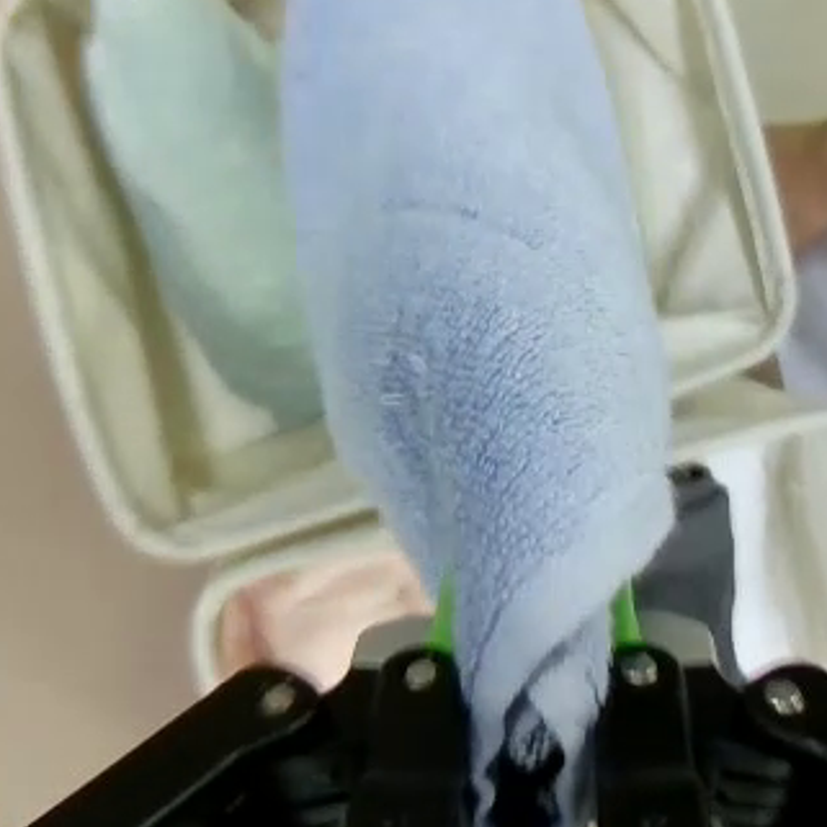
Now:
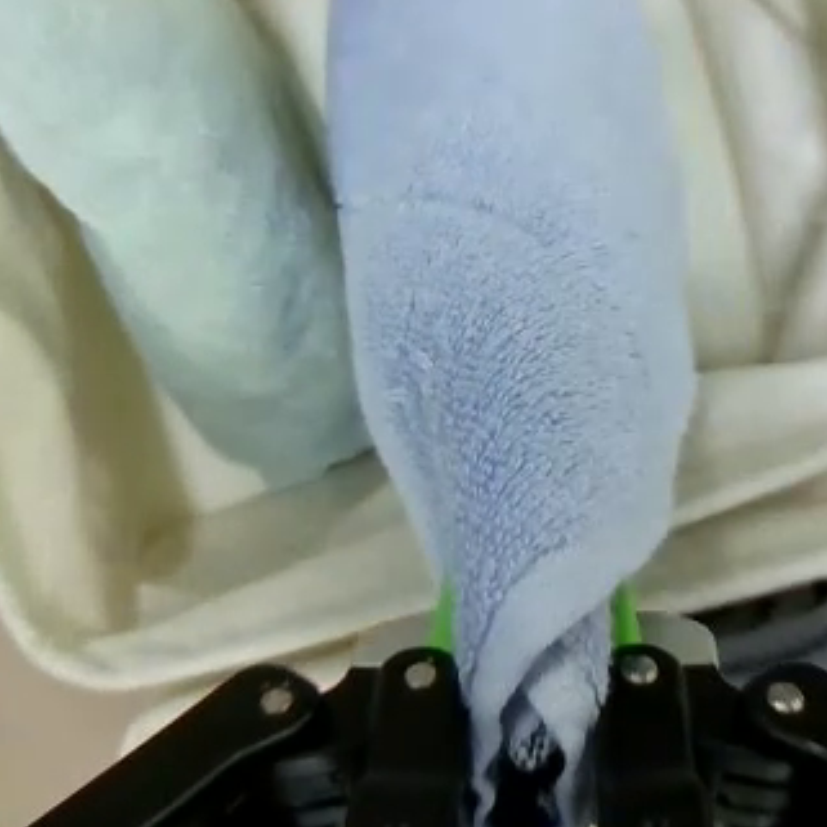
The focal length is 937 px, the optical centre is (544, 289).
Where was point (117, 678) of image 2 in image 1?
[196, 549]
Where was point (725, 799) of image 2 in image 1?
on the gripper
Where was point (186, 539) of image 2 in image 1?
[209, 464]
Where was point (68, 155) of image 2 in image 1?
[178, 167]
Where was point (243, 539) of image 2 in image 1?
[259, 460]
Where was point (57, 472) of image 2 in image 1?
[142, 402]
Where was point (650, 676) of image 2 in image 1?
on the gripper
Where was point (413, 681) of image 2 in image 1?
on the gripper
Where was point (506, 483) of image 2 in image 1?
moved
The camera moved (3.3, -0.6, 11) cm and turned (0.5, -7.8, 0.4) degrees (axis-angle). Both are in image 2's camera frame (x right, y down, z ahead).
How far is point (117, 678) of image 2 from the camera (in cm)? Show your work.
In image 1: (196, 549)
Lens distortion: too large to triangulate
Estimated depth ≈ 21.1 cm
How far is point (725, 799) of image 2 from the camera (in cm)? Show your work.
In image 1: it moves with the camera, so can't triangulate
Estimated depth ≈ 9.8 cm
